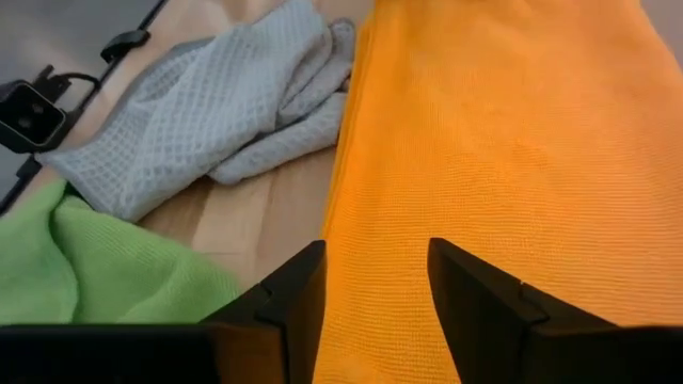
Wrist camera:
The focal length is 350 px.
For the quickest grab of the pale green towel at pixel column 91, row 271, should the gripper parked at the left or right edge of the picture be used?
Left.
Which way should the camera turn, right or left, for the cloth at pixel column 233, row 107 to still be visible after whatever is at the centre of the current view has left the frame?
Left.
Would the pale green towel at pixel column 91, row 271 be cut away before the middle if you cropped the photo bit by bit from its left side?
Yes.
